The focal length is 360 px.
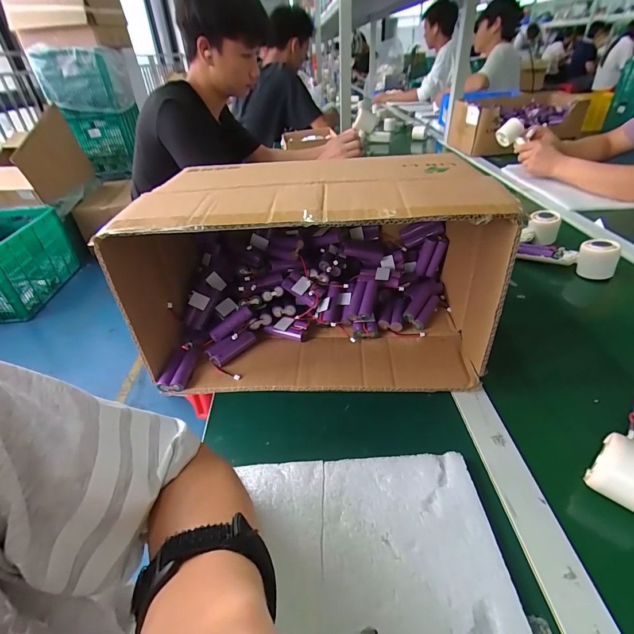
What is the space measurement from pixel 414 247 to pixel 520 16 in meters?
2.04

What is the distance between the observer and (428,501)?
1.070 ft

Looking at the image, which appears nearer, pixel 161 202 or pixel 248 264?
pixel 161 202

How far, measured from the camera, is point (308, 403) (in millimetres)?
444

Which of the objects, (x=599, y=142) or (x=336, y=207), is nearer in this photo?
(x=336, y=207)

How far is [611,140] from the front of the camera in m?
1.12

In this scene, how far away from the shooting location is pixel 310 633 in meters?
0.26

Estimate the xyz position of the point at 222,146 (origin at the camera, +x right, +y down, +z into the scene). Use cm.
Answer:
(-25.2, -45.5, 95.3)

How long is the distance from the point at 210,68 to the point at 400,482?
1.06m

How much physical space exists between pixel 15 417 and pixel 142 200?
28.6 centimetres

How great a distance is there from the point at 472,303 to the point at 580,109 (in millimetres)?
1303

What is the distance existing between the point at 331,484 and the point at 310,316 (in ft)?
0.83

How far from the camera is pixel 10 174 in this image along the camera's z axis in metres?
2.03

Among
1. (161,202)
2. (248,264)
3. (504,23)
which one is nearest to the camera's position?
(161,202)

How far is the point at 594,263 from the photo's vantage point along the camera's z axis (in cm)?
62.8

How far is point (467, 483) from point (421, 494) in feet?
0.15

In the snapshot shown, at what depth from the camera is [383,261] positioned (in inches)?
22.68

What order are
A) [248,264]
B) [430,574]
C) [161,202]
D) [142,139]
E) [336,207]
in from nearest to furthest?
[430,574], [336,207], [161,202], [248,264], [142,139]

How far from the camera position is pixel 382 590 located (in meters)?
0.28

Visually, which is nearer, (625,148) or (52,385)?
(52,385)

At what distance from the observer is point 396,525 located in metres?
0.31

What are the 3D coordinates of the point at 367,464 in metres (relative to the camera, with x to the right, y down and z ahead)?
(0.051, 0.149, 0.361)

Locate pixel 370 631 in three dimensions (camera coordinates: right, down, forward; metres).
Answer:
(0.039, 0.229, 0.260)
